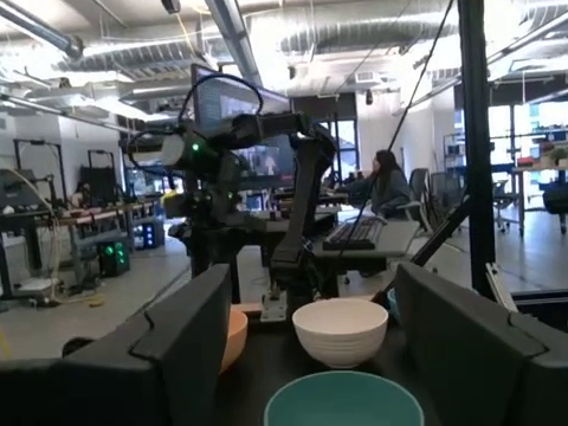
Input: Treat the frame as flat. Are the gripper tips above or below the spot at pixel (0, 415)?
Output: above
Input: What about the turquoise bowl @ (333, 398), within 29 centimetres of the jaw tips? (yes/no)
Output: no
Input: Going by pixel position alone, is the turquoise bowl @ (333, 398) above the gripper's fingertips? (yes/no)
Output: no
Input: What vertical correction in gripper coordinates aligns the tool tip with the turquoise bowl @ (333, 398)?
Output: 28.4 centimetres down
